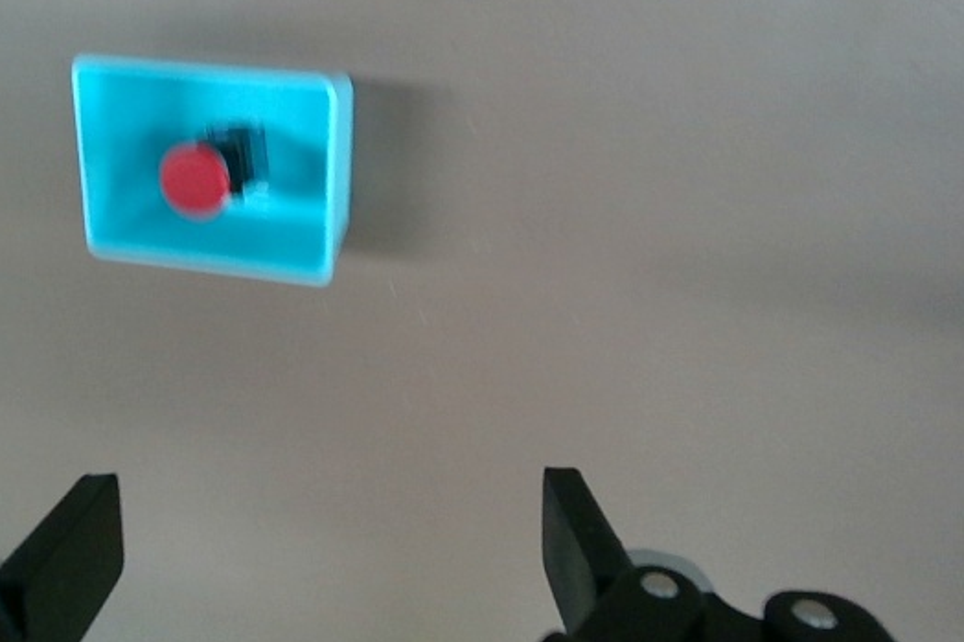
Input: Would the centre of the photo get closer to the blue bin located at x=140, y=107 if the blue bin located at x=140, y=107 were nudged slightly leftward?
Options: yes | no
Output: no
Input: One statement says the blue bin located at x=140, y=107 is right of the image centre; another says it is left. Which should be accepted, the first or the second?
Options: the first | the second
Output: the second
